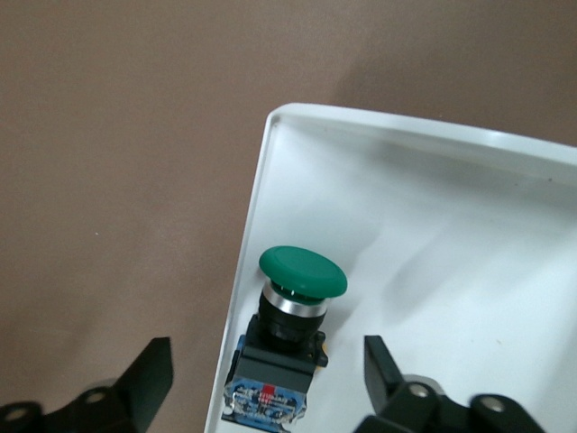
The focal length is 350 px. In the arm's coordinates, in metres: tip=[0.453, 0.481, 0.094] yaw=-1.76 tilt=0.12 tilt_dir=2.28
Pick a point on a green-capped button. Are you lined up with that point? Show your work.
Green-capped button: at (286, 337)
Going straight down, the gripper lands at: (267, 344)
Error right in the picture ≈ 0.009 m
Error up in the picture ≈ 0.009 m
Picture right, in the arm's axes = (cos(yaw), sin(yaw)) = (cos(-1.76), sin(-1.76)) = (-0.188, -0.982)
Picture up, in the arm's axes = (-sin(yaw), cos(yaw)) = (0.982, -0.188)
Move = error right × picture right + error up × picture up = 0.009 × (-0.188, -0.982) + 0.009 × (0.982, -0.188) = (0.007, -0.011) m
Target = tip + move = (0.453, 0.481) + (0.007, -0.011) = (0.460, 0.470) m
Length of the move = √(0.007² + (-0.011)²) = 0.013 m
Lined up (within 0.02 m)? 0.013 < 0.02, so yes
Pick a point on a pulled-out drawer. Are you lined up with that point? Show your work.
Pulled-out drawer: at (432, 234)
Going straight down, the gripper lands at: (267, 344)
Error right in the picture ≈ 0.087 m
Error up in the picture ≈ 0.042 m
Picture right, in the arm's axes = (cos(yaw), sin(yaw)) = (cos(-1.76), sin(-1.76)) = (-0.188, -0.982)
Picture up, in the arm's axes = (-sin(yaw), cos(yaw)) = (0.982, -0.188)
Move = error right × picture right + error up × picture up = 0.087 × (-0.188, -0.982) + 0.042 × (0.982, -0.188) = (0.025, -0.093) m
Target = tip + move = (0.453, 0.481) + (0.025, -0.093) = (0.478, 0.388) m
Length of the move = √(0.025² + (-0.093)²) = 0.096 m
Lined up (within 0.02 m)? 0.096 ≥ 0.02, so no
